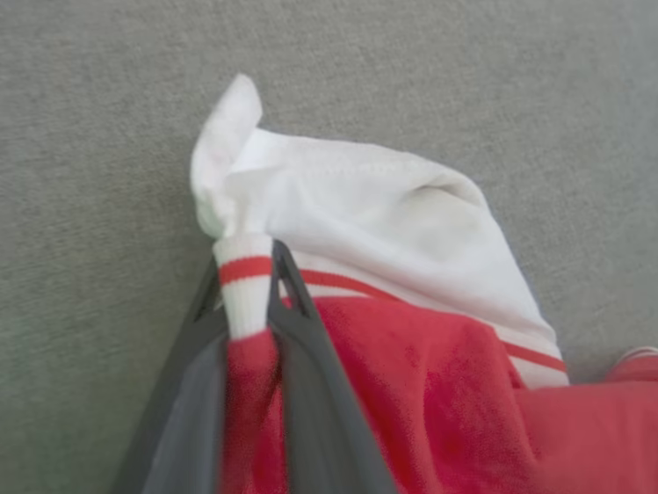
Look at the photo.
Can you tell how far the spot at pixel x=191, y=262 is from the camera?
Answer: About 12.3 cm.
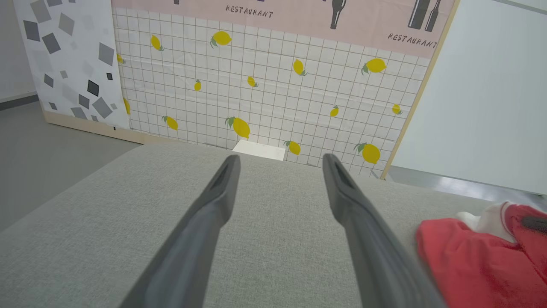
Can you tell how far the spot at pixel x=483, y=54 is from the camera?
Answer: About 84.0 cm.
